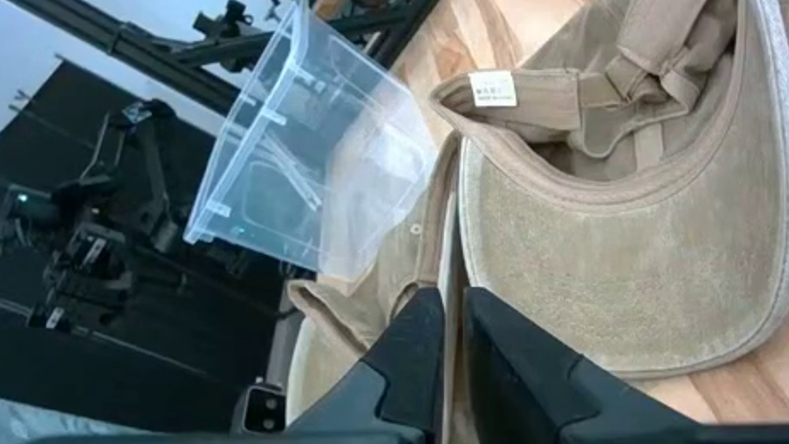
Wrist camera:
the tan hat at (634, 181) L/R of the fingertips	right
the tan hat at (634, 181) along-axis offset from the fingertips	16 centimetres
